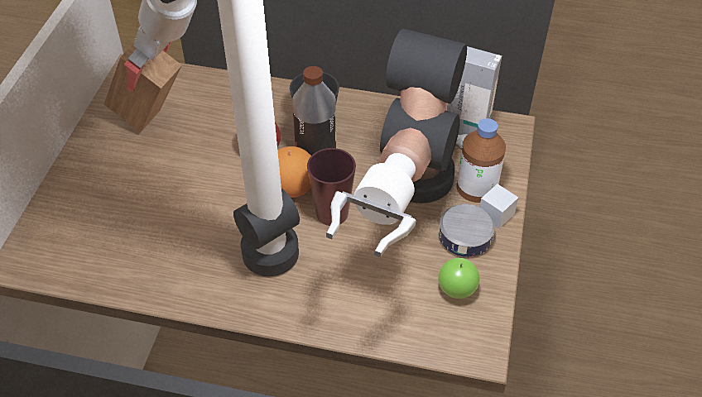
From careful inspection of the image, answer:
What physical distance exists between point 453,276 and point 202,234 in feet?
1.319

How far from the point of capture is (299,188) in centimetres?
134.0

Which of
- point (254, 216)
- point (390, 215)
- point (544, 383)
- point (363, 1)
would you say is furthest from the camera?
point (544, 383)

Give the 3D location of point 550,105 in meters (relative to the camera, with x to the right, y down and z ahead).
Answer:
(0.623, -0.291, 2.643)

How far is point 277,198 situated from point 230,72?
0.234 metres

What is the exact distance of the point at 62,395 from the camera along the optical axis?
1.038 metres

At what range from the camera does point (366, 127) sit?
1.490 metres

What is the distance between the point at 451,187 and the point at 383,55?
1.891 ft

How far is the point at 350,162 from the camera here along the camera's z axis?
4.244 feet

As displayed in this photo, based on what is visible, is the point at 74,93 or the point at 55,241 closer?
the point at 55,241

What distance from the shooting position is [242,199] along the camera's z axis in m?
1.380

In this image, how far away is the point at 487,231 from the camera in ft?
4.248

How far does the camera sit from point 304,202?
4.517 feet

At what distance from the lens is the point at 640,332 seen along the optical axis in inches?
82.93

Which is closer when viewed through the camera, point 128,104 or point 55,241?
point 55,241

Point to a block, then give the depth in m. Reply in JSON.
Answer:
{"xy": [499, 204], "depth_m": 1.321}

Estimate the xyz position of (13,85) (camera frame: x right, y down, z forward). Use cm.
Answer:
(-50.7, -17.0, 127.1)

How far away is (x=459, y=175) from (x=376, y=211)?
29.3 cm
